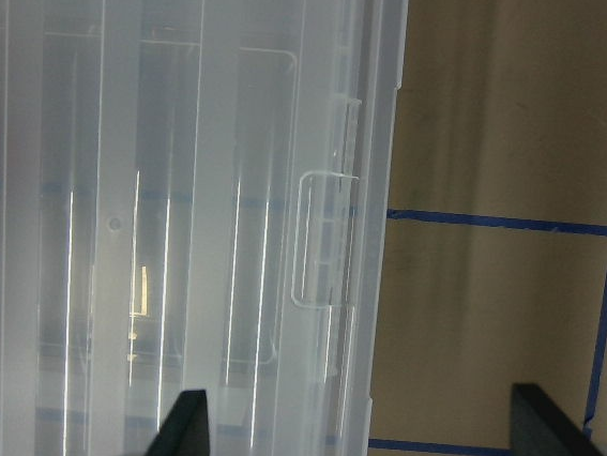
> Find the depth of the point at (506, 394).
The estimated depth of the point at (506, 394) from the camera is 501 millimeters.
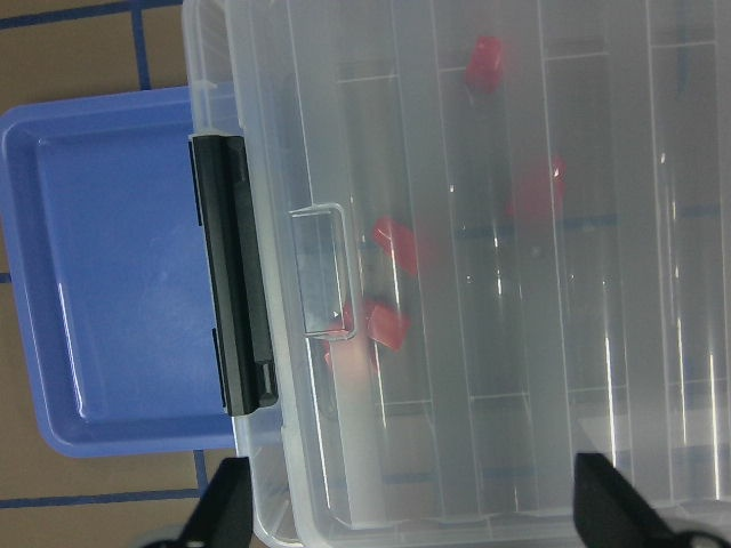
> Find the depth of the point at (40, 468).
The estimated depth of the point at (40, 468) from the camera is 541 millimeters.
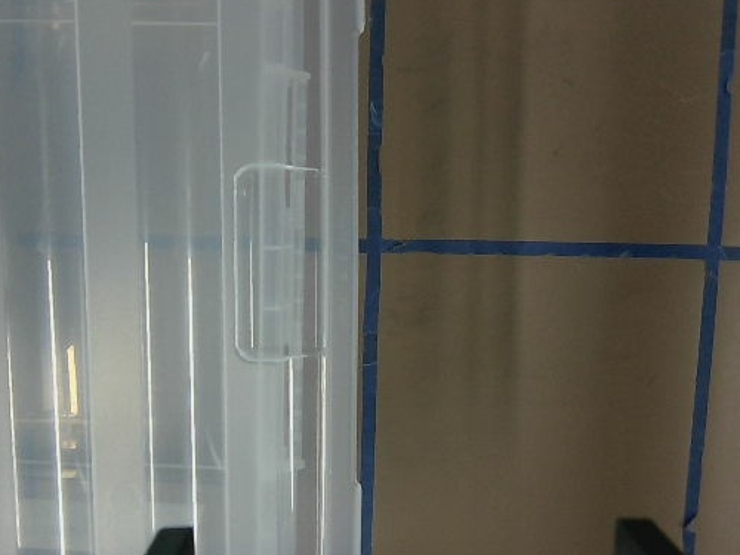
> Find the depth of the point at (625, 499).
The estimated depth of the point at (625, 499) from the camera is 498 millimeters.
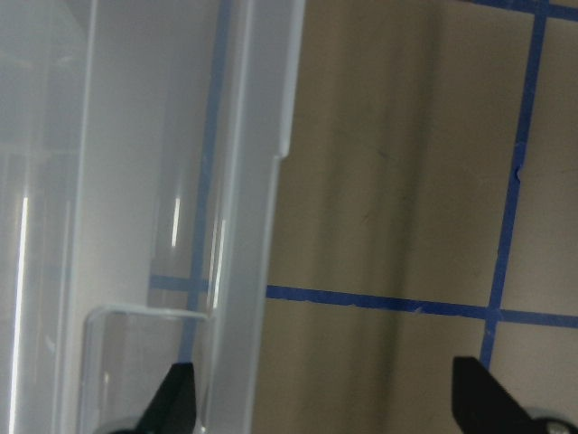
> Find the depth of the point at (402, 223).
The estimated depth of the point at (402, 223) from the camera is 320 millimeters.
